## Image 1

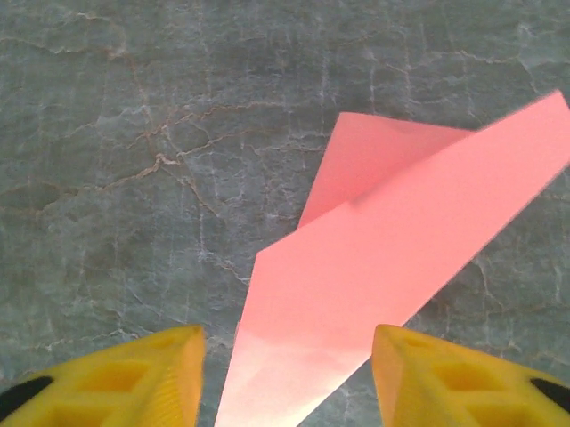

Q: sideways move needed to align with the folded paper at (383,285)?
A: Right: 0.035 m.
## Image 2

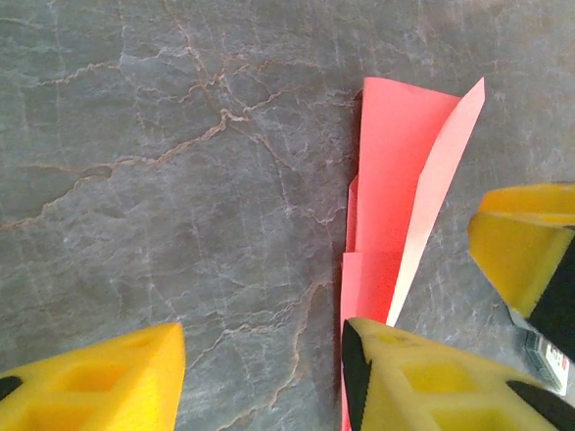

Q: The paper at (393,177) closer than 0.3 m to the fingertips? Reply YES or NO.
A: YES.
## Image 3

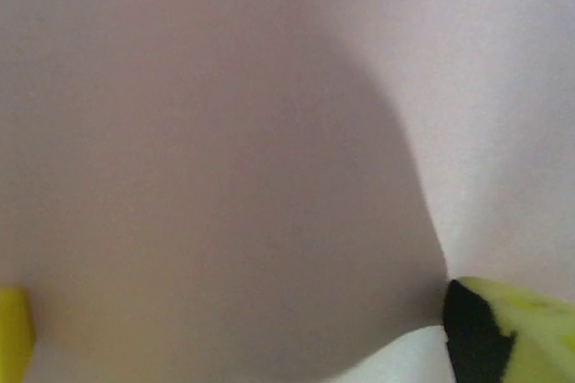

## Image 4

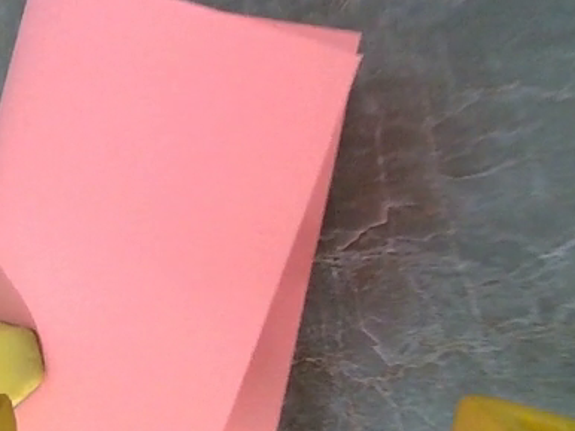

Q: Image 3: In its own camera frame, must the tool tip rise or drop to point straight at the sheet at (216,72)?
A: Up.
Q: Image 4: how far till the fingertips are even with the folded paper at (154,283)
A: 0.048 m.
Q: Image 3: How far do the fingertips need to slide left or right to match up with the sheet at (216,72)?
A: Left: 0.004 m.
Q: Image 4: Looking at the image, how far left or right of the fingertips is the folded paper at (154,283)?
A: Left: 0.019 m.
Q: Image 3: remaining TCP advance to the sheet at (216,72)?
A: 0.009 m.
